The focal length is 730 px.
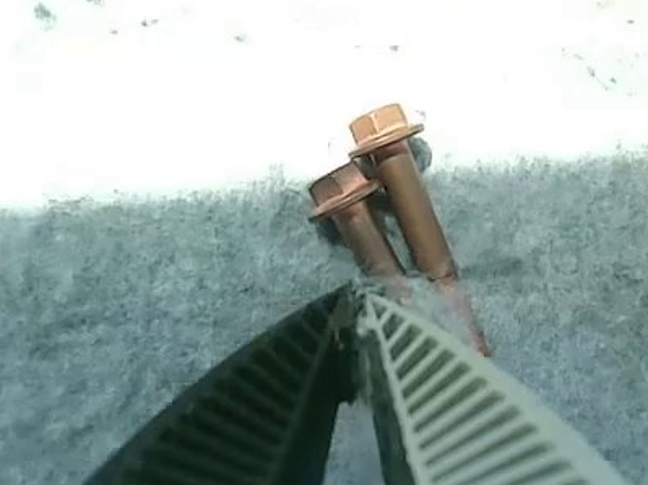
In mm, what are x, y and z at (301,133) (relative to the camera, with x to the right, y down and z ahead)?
(-6, -29, 194)

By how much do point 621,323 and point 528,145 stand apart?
55 millimetres

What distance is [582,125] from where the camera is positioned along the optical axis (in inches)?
7.85

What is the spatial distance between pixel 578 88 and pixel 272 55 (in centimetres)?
8.6

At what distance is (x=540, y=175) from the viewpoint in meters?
0.197

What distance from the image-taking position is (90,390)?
184mm

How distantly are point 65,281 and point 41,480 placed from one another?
0.047 metres

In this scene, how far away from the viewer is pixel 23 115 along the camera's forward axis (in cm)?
18.9

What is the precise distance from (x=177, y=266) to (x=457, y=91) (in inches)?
3.45

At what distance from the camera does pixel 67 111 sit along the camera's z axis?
19.0cm

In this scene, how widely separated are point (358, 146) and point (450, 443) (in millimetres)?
96

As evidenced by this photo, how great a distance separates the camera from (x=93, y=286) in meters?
0.187

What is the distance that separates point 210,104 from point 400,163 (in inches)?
2.07

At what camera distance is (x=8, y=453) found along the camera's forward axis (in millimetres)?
182

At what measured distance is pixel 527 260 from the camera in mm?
195

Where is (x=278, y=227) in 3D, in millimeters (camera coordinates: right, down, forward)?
(-12, -4, 191)

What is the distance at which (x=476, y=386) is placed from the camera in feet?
0.341

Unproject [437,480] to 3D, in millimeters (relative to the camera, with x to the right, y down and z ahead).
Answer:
(14, 29, 91)
